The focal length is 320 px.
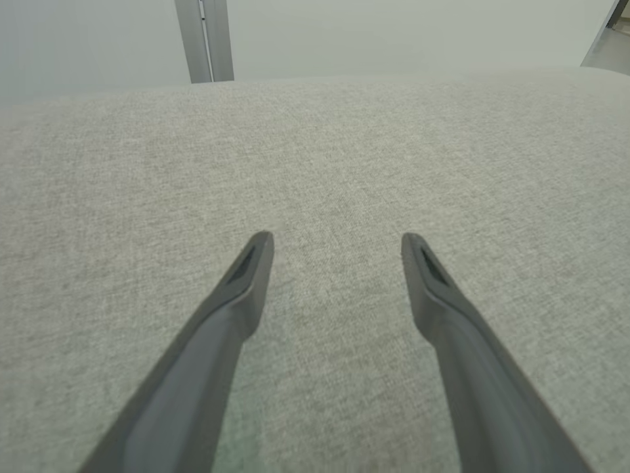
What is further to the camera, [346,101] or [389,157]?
[346,101]

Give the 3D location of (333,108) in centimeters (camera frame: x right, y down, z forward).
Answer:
(1.3, -9.4, 23.2)

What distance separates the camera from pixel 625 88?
36.1 centimetres

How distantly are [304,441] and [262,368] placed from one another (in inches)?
0.91

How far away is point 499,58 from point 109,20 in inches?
31.24

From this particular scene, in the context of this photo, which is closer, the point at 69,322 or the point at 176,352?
the point at 176,352

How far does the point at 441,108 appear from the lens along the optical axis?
0.244 metres

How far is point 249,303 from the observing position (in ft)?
0.262

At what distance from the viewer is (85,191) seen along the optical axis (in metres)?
0.149

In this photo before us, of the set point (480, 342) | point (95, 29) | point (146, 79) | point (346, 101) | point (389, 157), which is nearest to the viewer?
point (480, 342)

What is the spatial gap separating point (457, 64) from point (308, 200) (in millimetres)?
725

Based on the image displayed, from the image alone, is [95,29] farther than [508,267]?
Yes

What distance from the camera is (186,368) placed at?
0.064m

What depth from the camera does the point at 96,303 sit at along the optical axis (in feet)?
0.361

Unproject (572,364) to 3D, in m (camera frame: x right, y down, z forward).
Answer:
(0.089, 0.044, 0.106)

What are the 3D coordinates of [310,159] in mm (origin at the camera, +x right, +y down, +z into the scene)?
(-3, -43, 177)

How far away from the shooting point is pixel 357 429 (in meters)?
0.090

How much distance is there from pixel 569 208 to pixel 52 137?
0.954ft

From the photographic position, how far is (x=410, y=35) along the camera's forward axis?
0.613 m

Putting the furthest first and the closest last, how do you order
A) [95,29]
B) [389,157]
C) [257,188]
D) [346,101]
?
[95,29] > [346,101] > [389,157] > [257,188]

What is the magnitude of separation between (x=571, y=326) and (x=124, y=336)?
0.157 meters

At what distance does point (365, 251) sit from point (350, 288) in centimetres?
2.0

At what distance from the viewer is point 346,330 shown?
0.109 m
